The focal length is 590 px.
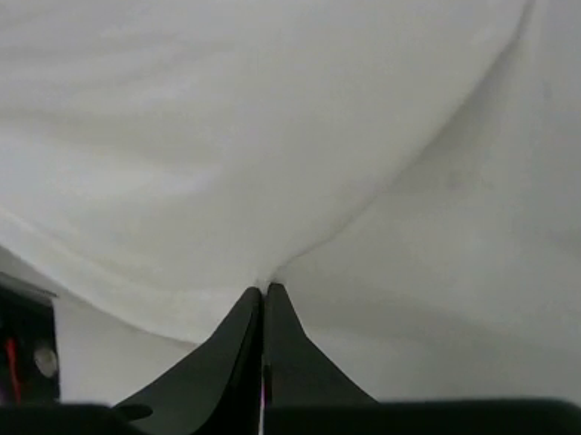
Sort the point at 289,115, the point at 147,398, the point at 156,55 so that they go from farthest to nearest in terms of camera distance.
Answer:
the point at 156,55 > the point at 289,115 > the point at 147,398

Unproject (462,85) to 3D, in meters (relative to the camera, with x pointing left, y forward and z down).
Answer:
(-0.069, 0.234, -0.053)

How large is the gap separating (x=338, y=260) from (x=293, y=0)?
0.126 m

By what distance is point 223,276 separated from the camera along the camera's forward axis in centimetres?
30.6

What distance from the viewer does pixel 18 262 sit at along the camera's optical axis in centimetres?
46.6

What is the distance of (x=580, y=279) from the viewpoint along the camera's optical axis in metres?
0.216

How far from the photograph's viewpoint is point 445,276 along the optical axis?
9.79 inches

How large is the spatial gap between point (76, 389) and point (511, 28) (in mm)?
376

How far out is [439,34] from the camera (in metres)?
0.238

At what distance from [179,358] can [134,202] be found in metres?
0.105

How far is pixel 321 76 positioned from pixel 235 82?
0.164ft

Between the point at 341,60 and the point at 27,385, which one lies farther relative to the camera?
the point at 27,385

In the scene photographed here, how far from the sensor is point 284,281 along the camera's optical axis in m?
0.303

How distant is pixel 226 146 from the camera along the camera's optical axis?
0.300 m

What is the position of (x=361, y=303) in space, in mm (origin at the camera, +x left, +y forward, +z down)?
(-33, 276, 41)

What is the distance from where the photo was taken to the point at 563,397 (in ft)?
0.738

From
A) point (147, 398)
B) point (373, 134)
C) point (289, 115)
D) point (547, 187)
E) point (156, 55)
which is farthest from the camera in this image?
point (156, 55)

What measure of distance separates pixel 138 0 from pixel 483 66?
0.210m

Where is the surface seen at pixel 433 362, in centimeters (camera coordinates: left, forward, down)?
(-6.3, 25.7, 6.4)

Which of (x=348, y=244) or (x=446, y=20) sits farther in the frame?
(x=348, y=244)

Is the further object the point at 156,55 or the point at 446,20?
the point at 156,55

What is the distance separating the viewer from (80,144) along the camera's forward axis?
324 mm

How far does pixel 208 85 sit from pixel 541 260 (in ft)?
0.600
